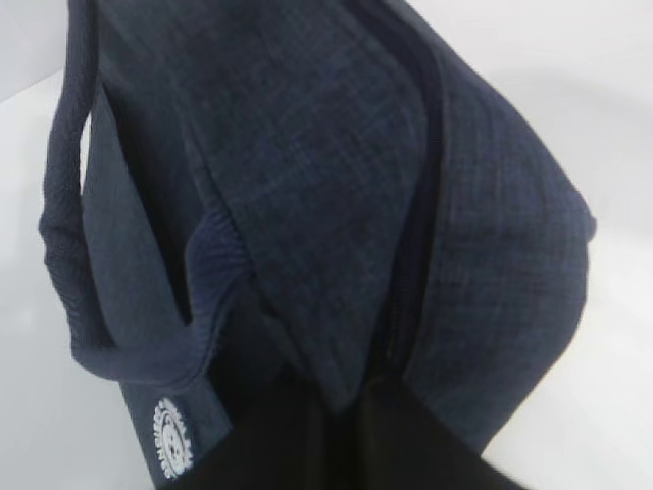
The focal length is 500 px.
**Question:** Which lies at a shorter distance from the camera: pixel <320, 417> or pixel <626, 293>?
**Answer:** pixel <320, 417>

**Question:** How much is the distance from pixel <320, 417> to pixel <7, 75>? Round it.
**Answer:** 40 cm

**Question:** How far are pixel <40, 93> and pixel <634, 385> from each other? Round it.
**Answer:** 45 cm

**Question:** Pixel <7, 75> is less than 20 cm from camera, true?
**Answer:** no

**Question:** Taking pixel <634, 385> as the reference, how far behind it is pixel <40, 93> in depth? Round it.
**Answer:** 10 cm

